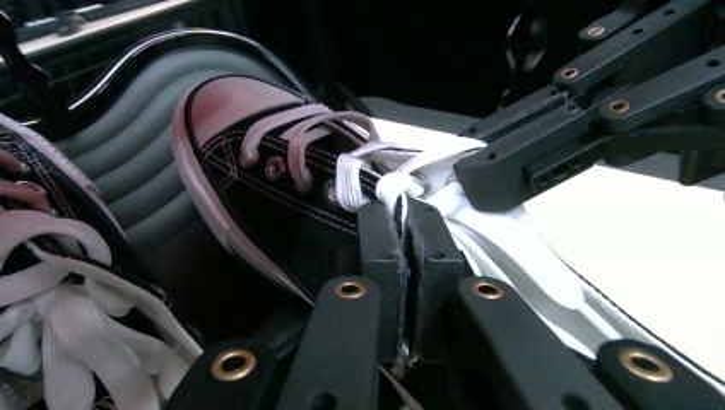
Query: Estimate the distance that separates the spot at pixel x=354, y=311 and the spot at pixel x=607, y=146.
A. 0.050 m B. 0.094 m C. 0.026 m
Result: B
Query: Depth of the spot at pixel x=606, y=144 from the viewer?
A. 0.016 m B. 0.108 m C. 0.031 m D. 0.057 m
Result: B
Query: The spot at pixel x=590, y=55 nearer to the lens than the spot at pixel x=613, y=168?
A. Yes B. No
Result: A
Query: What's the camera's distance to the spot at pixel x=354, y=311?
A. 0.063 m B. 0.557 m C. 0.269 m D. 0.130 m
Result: A
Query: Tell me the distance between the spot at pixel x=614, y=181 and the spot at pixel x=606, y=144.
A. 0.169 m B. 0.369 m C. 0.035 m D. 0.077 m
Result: B
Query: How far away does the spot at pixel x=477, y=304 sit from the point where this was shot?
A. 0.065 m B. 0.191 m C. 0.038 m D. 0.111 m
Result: A
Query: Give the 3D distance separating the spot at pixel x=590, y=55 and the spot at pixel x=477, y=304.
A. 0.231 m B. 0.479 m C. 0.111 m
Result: C
